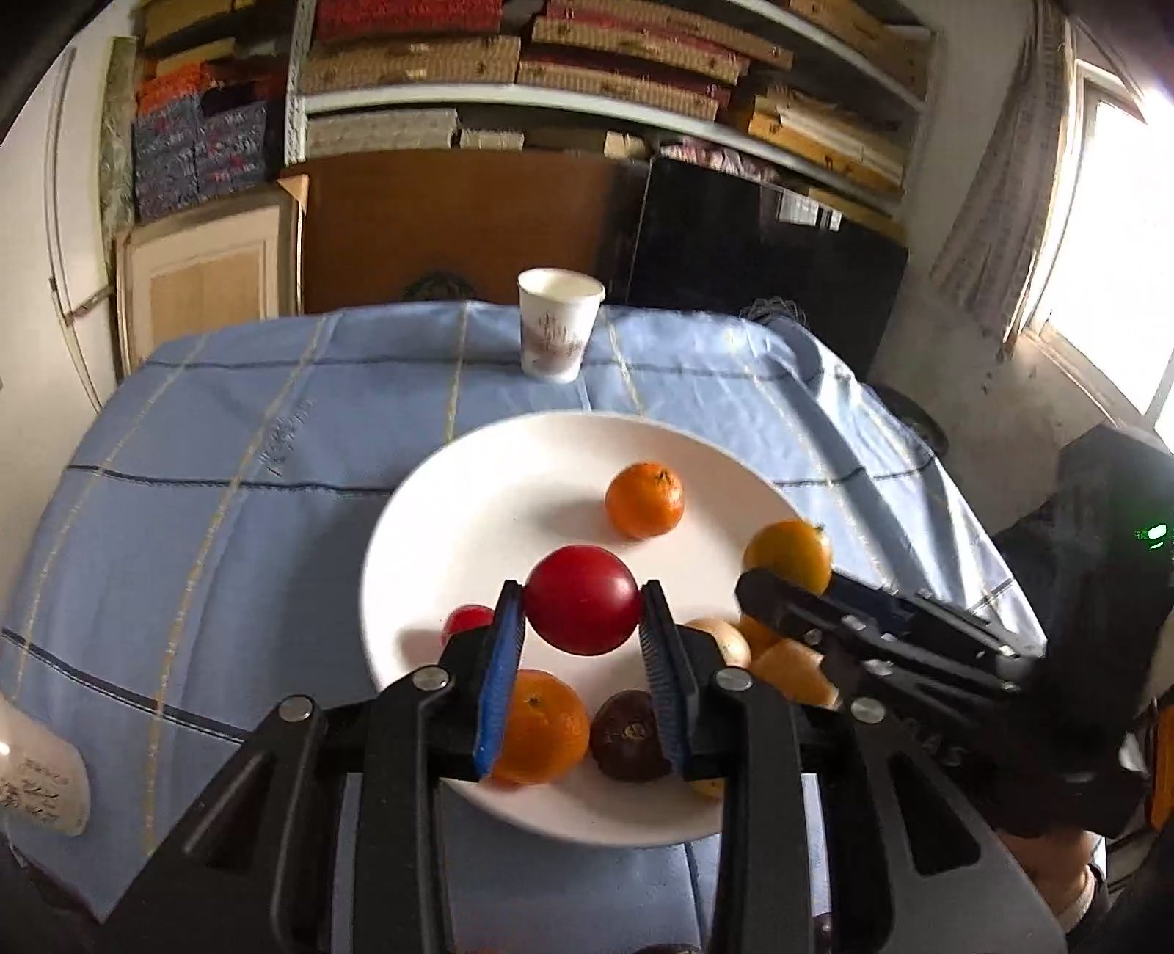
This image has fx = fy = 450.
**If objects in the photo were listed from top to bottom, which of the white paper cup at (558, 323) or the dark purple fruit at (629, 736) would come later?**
The dark purple fruit

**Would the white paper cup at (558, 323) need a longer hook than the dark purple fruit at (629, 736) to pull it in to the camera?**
Yes

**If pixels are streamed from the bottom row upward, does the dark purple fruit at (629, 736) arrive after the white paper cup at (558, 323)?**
No

